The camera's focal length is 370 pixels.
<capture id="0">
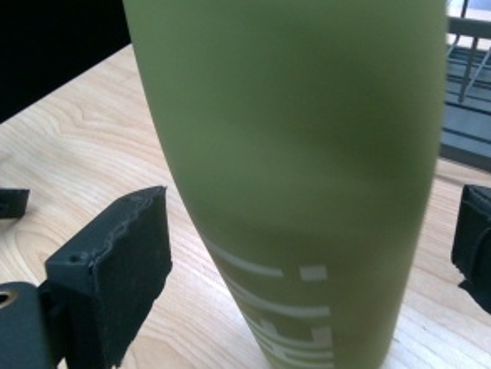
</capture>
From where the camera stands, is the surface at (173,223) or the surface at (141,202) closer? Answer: the surface at (141,202)
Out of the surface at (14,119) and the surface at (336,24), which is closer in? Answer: the surface at (336,24)
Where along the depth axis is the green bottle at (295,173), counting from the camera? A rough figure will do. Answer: 7 cm
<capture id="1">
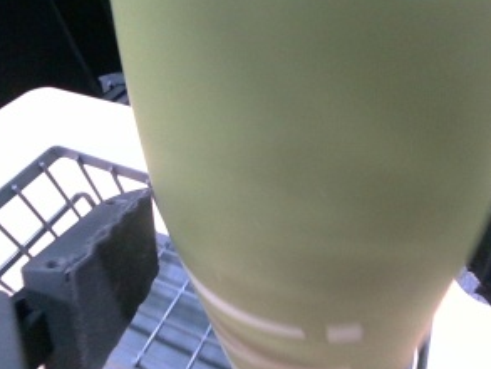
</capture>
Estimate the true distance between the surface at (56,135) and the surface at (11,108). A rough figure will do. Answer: 10 cm
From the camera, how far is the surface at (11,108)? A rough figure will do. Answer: 48 cm
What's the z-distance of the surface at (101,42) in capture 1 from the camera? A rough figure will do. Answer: 128 cm
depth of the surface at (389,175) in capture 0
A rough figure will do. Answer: 7 cm
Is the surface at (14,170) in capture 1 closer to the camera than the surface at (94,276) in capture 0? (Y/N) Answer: N
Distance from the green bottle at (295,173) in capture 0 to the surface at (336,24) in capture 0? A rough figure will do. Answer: 3 cm
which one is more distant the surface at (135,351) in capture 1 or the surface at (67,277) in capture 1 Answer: the surface at (135,351) in capture 1
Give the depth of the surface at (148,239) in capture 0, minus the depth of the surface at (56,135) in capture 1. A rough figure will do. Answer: -35 cm
